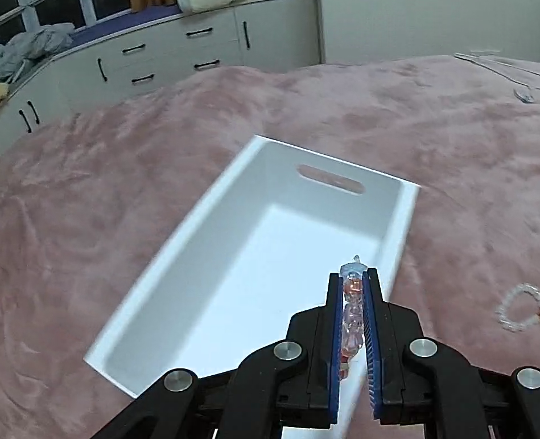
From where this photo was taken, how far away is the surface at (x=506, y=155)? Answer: 46.0 cm.
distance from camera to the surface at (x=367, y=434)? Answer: 25.9 cm.
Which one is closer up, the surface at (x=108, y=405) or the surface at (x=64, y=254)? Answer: The surface at (x=108, y=405).
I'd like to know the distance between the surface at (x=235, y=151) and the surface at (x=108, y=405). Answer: 38.7 cm.
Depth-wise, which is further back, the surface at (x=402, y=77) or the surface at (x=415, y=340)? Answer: The surface at (x=402, y=77).
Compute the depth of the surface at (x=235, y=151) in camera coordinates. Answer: 52.0 cm.
